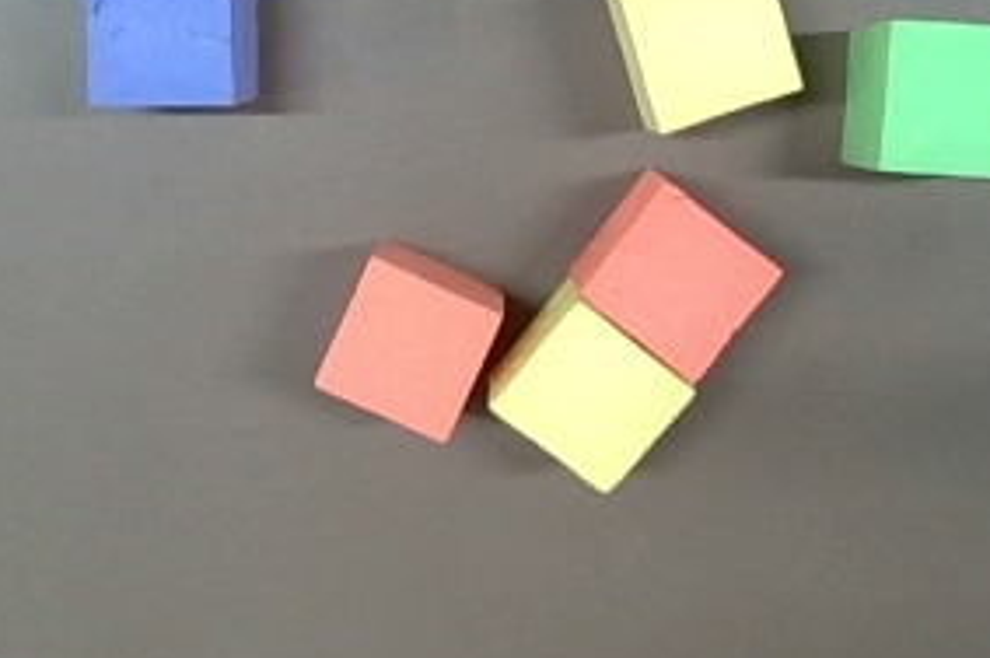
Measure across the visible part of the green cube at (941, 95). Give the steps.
Physical size ≈ 6.0 cm
Edges: (936, 172), (946, 22)
Apparent size = √((946 - 936)² + (172 - 22)²) = 150 px
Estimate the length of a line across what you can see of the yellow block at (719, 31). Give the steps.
Physical size ≈ 6.5 cm
Edges: (624, 61), (781, 12)
Apparent size = √((781 - 624)² + (61 - 12)²) = 164 px
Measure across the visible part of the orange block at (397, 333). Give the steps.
Physical size ≈ 6.0 cm
Edges: (349, 311), (482, 372)
Apparent size = √((482 - 349)² + (372 - 311)²) = 146 px
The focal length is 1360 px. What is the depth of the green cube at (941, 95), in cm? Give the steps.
Depth = focal length × physical size / apparent size = 1360 × 6.0 / 150 = 54.4 cm
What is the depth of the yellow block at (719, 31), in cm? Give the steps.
Depth = focal length × physical size / apparent size = 1360 × 6.5 / 164 = 53.9 cm
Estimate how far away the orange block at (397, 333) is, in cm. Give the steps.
Depth = focal length × physical size / apparent size = 1360 × 6.0 / 146 = 55.9 cm
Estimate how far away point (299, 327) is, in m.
0.619
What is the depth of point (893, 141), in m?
0.547
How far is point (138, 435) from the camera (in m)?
0.626
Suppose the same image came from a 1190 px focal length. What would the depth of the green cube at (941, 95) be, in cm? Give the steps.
Depth = focal length × physical size / apparent size = 1190 × 6.0 / 150 = 47.6 cm
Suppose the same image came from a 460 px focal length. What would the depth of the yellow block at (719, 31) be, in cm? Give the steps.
Depth = focal length × physical size / apparent size = 460 × 6.5 / 164 = 18.2 cm
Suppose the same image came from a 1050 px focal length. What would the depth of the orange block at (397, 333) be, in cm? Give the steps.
Depth = focal length × physical size / apparent size = 1050 × 6.0 / 146 = 43.2 cm
